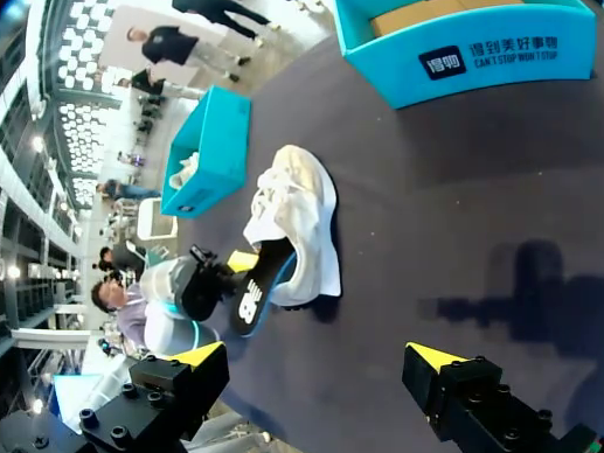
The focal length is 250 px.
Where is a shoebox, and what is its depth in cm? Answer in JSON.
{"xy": [215, 129], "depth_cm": 53.0}
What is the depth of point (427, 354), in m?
0.093
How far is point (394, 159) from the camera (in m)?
0.333
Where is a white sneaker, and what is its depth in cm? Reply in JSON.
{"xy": [293, 204], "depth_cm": 35.6}
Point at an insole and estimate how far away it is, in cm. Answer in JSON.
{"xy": [275, 262], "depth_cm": 33.1}
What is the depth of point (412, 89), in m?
0.271
